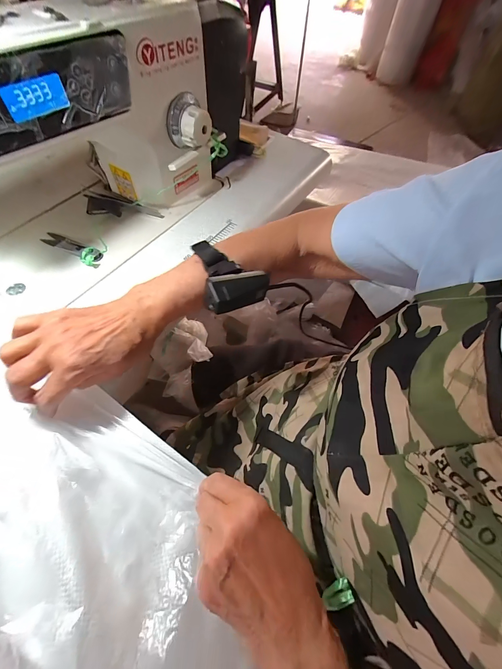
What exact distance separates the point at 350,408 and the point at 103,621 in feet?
0.74

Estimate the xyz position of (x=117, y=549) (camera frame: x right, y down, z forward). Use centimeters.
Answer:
(-10.3, 16.6, 22.2)

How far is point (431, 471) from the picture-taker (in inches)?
6.55

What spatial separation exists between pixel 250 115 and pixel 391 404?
1.31 meters

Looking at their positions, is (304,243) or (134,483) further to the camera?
(304,243)

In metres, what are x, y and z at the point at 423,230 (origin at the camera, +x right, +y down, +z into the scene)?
(0.131, -0.079, 0.218)

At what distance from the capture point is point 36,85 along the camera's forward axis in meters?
0.26

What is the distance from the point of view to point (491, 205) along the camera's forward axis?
0.588 feet

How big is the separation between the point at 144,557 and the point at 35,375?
173 mm

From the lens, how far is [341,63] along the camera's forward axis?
1.33 m

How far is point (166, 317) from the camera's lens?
0.954 ft

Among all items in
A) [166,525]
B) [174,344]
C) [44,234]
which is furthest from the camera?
[174,344]

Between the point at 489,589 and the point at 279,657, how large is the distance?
0.13m

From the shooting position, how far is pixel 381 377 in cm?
22.4

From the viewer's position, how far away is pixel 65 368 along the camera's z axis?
0.800ft

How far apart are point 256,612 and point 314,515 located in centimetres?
12.0

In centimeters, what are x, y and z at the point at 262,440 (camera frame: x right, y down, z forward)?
(1.5, 14.1, 38.2)

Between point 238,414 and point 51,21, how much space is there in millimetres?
466

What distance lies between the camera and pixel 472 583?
14.3 cm

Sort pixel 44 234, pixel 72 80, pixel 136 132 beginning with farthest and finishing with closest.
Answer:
pixel 44 234
pixel 136 132
pixel 72 80

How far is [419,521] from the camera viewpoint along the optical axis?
0.568 feet

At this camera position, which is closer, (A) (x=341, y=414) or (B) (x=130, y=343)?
(A) (x=341, y=414)

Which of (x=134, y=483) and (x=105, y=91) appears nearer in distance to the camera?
(x=134, y=483)
